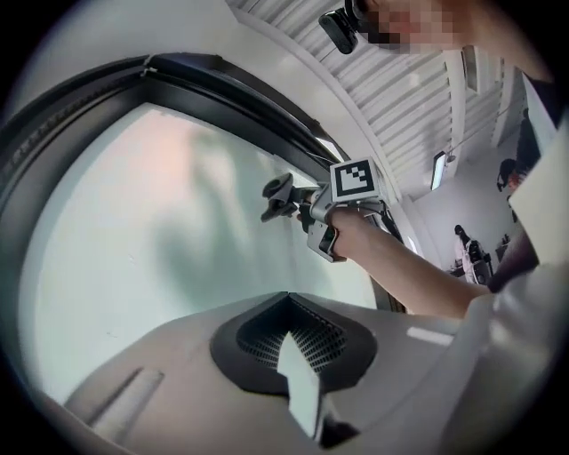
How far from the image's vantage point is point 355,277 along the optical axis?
38.2 centimetres

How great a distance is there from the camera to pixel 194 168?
0.643 ft

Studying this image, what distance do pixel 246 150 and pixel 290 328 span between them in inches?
14.49

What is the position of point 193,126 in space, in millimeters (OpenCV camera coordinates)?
(-209, -223, 228)

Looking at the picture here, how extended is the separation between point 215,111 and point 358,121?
155.0 cm

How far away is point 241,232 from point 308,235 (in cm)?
11.4

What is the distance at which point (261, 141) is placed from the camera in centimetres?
34.2

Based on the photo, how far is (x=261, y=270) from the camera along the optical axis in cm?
20.0

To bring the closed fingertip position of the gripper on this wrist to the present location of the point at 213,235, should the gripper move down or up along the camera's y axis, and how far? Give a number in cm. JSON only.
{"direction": "up", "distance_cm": 3.8}

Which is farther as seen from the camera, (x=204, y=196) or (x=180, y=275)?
(x=204, y=196)

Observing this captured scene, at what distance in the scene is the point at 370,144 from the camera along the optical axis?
138.7 cm

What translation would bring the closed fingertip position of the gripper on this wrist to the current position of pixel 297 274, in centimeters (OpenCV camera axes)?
(1.4, 4.0, 13.3)

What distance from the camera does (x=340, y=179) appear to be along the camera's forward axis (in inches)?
7.25

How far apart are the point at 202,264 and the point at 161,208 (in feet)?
0.306

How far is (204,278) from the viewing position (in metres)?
0.142

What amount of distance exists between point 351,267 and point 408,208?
12.042 ft

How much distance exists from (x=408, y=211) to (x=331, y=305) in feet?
12.954

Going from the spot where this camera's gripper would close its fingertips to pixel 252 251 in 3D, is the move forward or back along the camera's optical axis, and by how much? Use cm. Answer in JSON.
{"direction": "forward", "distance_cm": 9.4}

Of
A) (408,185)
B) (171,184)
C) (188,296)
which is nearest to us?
(188,296)

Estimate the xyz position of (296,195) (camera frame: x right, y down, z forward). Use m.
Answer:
(0.022, -0.059, 0.263)

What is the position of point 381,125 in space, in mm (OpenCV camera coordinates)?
(1260, -1298, 1294)

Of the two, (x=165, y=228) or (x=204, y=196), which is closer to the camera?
(x=165, y=228)

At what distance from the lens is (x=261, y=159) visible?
0.338 m

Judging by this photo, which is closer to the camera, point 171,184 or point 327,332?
point 327,332

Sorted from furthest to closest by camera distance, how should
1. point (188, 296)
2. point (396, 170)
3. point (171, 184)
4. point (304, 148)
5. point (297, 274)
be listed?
point (396, 170) → point (304, 148) → point (297, 274) → point (171, 184) → point (188, 296)

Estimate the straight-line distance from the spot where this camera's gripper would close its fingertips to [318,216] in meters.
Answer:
0.121

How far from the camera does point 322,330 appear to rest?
65 millimetres
